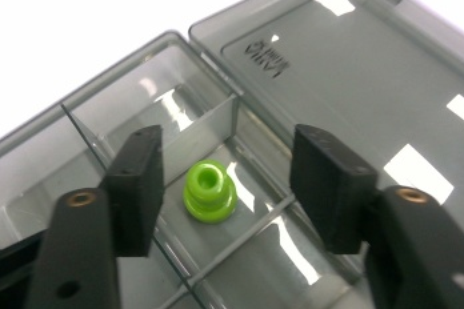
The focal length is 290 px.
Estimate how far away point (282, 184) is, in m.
0.15
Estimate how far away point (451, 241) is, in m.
0.06
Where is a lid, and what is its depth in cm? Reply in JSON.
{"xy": [334, 67], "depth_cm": 17.9}
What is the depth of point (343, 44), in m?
0.18
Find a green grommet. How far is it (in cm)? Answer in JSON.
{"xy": [208, 192], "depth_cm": 11.5}
